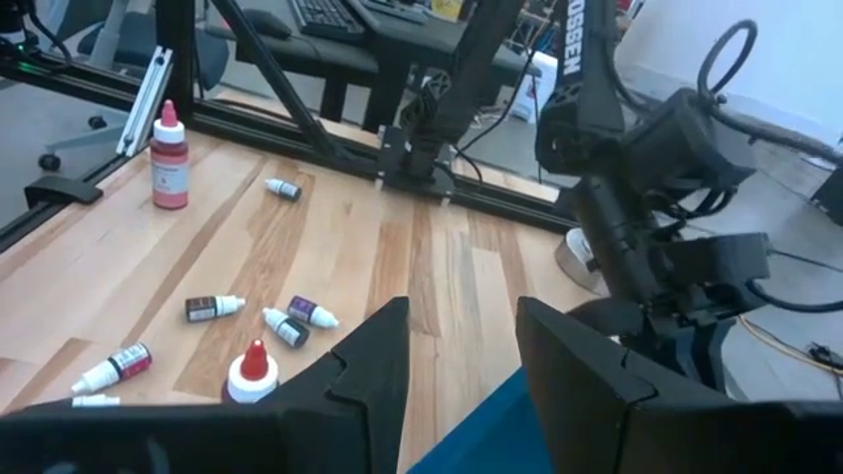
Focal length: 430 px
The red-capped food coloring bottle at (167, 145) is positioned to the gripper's left.
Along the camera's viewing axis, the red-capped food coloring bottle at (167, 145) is 43.4 centimeters out.
